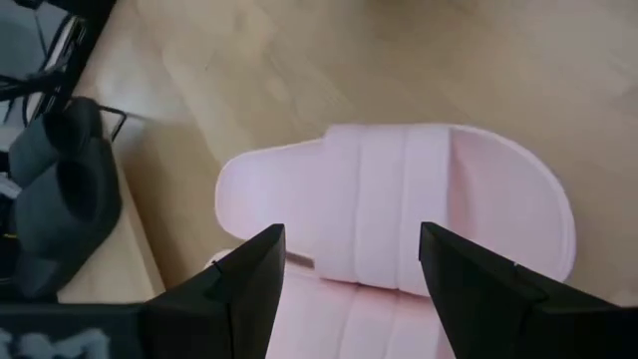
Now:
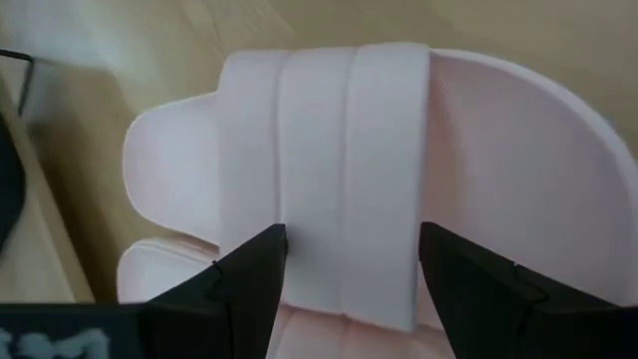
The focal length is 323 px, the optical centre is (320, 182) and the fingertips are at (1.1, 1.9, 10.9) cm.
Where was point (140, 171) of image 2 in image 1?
[230, 198]
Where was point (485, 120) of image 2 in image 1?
[488, 170]
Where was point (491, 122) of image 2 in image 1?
[492, 172]
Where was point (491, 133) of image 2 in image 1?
[492, 178]
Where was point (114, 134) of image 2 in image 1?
[195, 174]
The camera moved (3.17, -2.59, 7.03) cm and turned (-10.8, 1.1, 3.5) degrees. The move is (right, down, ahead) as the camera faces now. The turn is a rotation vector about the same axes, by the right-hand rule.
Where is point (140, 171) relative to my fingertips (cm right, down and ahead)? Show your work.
In image 1: (230, 198)
Lens distortion: small
Without the rotation = (230, 198) rotated by (10.8, -1.1, -3.5) degrees = (222, 143)
Disparity in x = 222 - 140 = 82 px
Pixels from centre = 222 - 320 = -98 px
Depth = (focal length · move right - pixels from centre · move ahead) / disparity = (323 · 3.17 - (-98) · 7.03) / 82 = (1023.91 - (-688.94)) / 82 = 1712.85 / 82 = 20.9 cm
Right of the camera ≈ -11.8 cm
Down from the camera ≈ -0.7 cm
From the fingertips = (right, down, depth) - fingertips = (-11.8, -0.7, 20.9) - (1.1, 1.9, 10.9) = (-12.9, -2.6, 10.0) cm
Would the fingertips close on that exact spot? no
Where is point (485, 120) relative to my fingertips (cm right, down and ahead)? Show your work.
In image 1: (488, 170)
Lens distortion: small
Without the rotation = (488, 170) rotated by (10.8, -1.1, -3.5) degrees = (482, 98)
Disparity in y = 98 - 120 = -22 px
Pixels from centre = 98 - 182 = -84 px
Depth = (focal length · move down - pixels from centre · move ahead) / disparity = (323 · (-2.59) - (-84) · 7.03) / (-22) = (-836.57 - (-590.52)) / (-22) = -246.05 / (-22) = 11.2 cm
Right of the camera = (x - centre x) · depth / focal length = (485 - 320) · 11.2 / 323 = 5.7 cm
Down from the camera = (y - centre y) · depth / focal length = (120 - 182) · 11.2 / 323 = -2.1 cm
From the fingertips = (right, down, depth) - fingertips = (5.7, -2.1, 11.2) - (1.1, 1.9, 10.9) = (4.6, -4.0, 0.3) cm
Would the fingertips close on that exact spot? no
